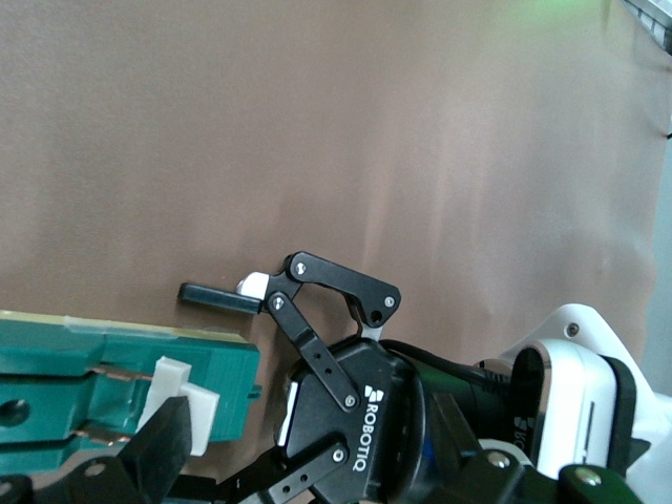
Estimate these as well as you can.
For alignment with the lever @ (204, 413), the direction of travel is left.
